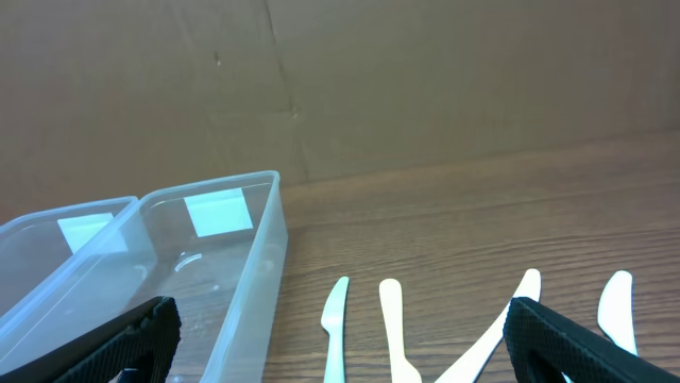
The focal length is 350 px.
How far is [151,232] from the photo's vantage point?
470 mm

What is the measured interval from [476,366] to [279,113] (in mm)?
467

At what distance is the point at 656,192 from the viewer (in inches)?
16.58

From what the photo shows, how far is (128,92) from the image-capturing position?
583 mm

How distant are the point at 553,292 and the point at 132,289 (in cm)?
46.3

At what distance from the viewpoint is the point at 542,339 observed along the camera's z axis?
3.06 inches

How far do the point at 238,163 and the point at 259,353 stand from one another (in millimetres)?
398

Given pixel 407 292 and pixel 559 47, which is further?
pixel 559 47

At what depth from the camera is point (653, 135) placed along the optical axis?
554 millimetres

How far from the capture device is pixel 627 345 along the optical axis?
258mm

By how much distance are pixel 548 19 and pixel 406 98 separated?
23.2 centimetres

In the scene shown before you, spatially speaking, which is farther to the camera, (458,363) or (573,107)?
(573,107)

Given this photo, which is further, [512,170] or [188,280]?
[512,170]

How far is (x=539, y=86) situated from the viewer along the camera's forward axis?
0.55 m

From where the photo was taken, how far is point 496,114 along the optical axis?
1.875 ft

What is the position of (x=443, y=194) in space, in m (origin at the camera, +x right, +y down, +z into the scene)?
(0.159, 0.006, 0.515)

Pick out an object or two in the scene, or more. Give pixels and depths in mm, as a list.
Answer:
- pale blue-white knife [336,325]: 330 mm
- cream knife [395,325]: 318 mm

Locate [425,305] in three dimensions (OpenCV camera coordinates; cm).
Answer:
(8.6, 11.2, 33.2)
